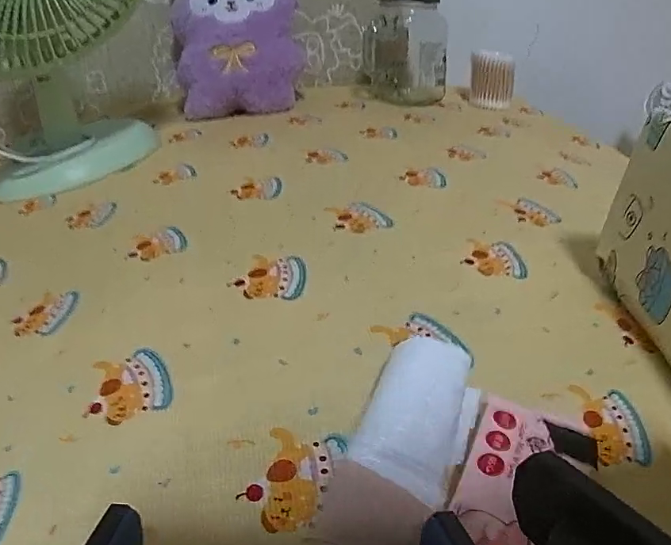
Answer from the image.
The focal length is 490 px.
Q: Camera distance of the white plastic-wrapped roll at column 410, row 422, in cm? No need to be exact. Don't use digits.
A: Fourteen centimetres
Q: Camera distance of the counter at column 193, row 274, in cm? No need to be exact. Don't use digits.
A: Twenty-four centimetres
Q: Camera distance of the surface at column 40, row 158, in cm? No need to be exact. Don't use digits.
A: Thirty-six centimetres
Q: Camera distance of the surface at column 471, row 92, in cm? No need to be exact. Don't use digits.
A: Fifty-nine centimetres
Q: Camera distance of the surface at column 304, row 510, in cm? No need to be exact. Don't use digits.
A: Thirteen centimetres
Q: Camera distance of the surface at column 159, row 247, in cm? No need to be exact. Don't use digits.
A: Twenty-seven centimetres
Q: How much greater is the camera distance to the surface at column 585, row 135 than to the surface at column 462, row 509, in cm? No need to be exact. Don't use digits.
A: Forty centimetres
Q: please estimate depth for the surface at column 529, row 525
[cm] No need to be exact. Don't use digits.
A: Eight centimetres
